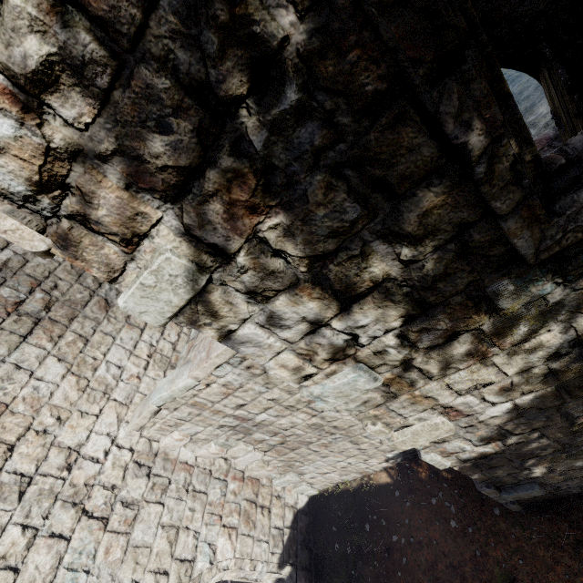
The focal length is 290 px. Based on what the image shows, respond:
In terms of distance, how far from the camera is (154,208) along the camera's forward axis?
1.52m

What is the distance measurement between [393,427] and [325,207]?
2.66 metres

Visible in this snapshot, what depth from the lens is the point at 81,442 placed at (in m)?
5.56

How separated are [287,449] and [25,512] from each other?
180 inches

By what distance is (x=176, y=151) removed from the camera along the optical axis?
4.40ft

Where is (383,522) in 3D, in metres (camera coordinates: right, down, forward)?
(2.13, 5.32, 6.72)

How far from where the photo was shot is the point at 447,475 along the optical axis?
623 centimetres

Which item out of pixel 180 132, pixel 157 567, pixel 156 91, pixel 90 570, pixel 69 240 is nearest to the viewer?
pixel 156 91

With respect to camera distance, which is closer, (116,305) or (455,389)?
(455,389)

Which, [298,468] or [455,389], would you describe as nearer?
[455,389]

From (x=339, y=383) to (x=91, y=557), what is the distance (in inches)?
225

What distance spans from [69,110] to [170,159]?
425mm

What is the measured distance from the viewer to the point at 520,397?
2738 millimetres

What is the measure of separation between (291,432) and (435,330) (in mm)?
4856

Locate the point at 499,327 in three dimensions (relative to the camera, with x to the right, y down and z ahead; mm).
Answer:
(1508, 261, 2111)

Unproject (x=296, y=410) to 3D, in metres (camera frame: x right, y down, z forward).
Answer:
(0.09, 2.23, 5.47)

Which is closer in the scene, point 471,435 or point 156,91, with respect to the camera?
point 156,91

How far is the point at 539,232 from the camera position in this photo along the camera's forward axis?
1591 millimetres

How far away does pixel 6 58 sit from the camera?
1.12 metres

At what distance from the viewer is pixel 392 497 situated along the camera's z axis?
22.6 feet

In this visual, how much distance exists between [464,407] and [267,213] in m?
2.73

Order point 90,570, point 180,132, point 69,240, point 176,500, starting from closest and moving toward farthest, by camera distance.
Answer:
point 180,132
point 69,240
point 90,570
point 176,500

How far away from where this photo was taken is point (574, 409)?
2883mm
